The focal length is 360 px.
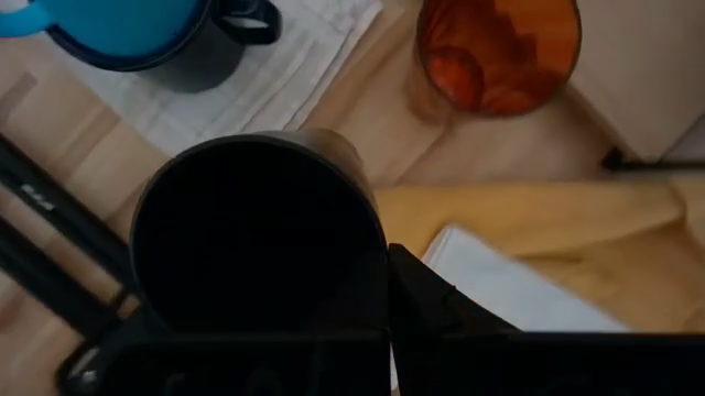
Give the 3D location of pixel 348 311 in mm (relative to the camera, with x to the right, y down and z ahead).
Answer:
(-1, 20, 65)

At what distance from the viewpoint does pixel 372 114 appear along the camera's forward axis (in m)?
0.31

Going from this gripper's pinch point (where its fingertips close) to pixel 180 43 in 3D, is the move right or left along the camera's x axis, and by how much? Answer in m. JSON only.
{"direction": "left", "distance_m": 0.108}

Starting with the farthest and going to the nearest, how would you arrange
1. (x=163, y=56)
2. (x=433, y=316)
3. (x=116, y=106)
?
(x=116, y=106) > (x=163, y=56) > (x=433, y=316)

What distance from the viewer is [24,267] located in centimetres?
29.6

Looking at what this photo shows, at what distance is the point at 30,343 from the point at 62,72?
0.781 feet

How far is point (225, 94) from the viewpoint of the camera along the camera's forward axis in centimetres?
28.5

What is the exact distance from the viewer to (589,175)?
31.5 cm

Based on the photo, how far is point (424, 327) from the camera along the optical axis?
6.3 centimetres

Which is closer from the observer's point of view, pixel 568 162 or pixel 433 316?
pixel 433 316

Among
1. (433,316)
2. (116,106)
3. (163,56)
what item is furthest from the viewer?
(116,106)

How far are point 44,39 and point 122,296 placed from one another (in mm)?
225

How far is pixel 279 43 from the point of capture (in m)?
0.29

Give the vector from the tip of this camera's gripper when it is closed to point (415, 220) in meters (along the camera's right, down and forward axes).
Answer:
(0.039, -0.003, 0.178)

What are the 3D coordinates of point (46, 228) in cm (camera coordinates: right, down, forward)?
(-26.4, 2.3, 30.2)

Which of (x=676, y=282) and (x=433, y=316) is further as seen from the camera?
(x=676, y=282)

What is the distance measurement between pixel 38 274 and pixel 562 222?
441 millimetres

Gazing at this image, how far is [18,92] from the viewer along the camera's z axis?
0.30 metres

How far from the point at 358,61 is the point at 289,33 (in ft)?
0.20

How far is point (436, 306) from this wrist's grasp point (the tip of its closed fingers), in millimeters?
43

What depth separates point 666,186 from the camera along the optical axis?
266mm

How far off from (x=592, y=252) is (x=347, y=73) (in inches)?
10.12

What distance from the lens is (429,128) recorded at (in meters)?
0.31

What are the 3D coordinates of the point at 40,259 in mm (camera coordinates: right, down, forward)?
(-269, 50, 302)

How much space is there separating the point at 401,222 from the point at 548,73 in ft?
0.47

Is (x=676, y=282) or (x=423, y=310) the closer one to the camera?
(x=423, y=310)

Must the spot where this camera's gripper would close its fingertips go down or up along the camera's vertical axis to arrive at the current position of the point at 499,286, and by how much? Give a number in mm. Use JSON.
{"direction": "down", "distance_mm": 53}
